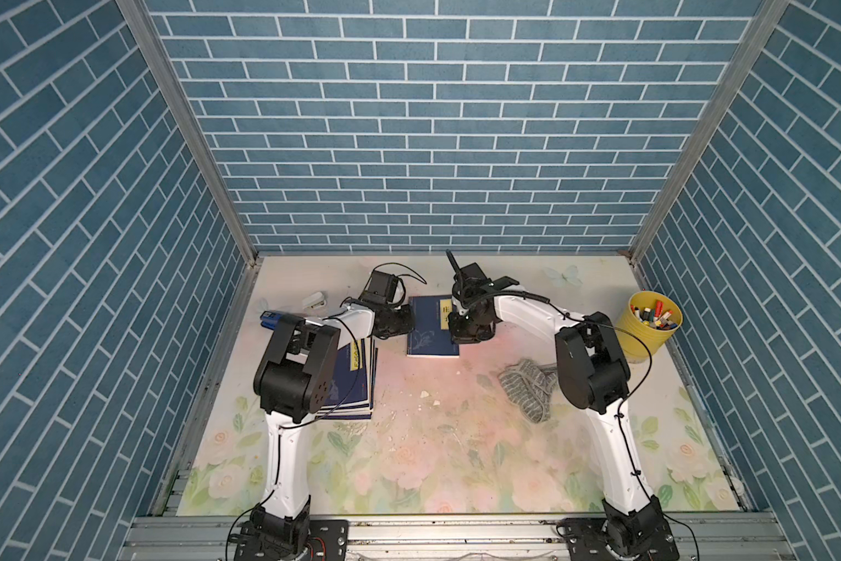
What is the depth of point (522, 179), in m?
1.070
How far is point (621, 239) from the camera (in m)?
1.237
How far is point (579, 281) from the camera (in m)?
1.179
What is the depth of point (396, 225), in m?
1.186
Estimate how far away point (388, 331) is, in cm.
92.4
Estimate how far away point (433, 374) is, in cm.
98.6
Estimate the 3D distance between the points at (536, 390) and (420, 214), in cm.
57.3
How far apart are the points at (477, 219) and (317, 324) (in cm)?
67.3
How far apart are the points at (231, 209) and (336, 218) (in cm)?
28.1
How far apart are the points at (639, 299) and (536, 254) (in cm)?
39.9
